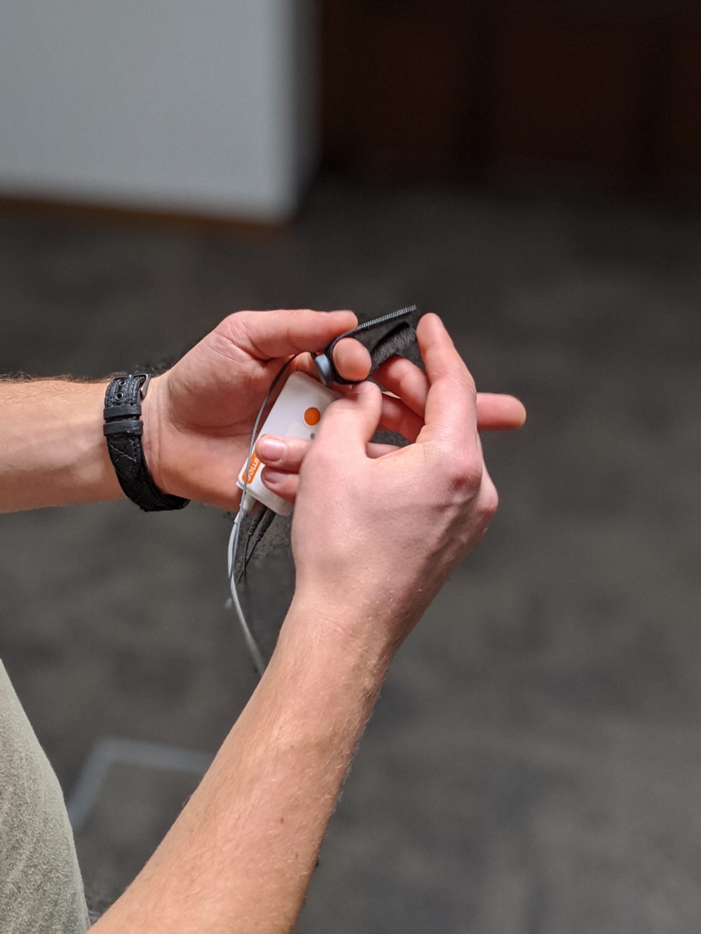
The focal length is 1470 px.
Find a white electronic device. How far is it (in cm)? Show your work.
Position in the image: (291, 425)
Edges: (255, 498), (311, 378)
Size in pixels = √((311 - 255)² + (498 - 378)²) = 132 px
True size ≈ 6.1 cm
Distance from the camera = focal length × true size / size in pixels = 1470 × 6.1 / 132 = 67.9 cm
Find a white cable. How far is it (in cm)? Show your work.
Position in the image: (238, 528)
Edges: (258, 673), (292, 357)
Size in pixels = √((292 - 258)² + (673 - 357)²) = 318 px
True size ≈ 14.6 cm
Distance from the camera = focal length × true size / size in pixels = 1470 × 14.6 / 318 = 67.5 cm
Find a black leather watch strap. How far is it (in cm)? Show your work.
Position in the image: (131, 443)
Edges: (116, 376), (149, 511)
Size in pixels = √((149 - 116)² + (511 - 376)²) = 139 px
True size ≈ 7.0 cm
Distance from the camera = focal length × true size / size in pixels = 1470 × 7.0 / 139 = 74.0 cm
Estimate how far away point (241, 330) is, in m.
0.69
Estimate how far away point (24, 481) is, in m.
0.74
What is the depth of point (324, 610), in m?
0.57
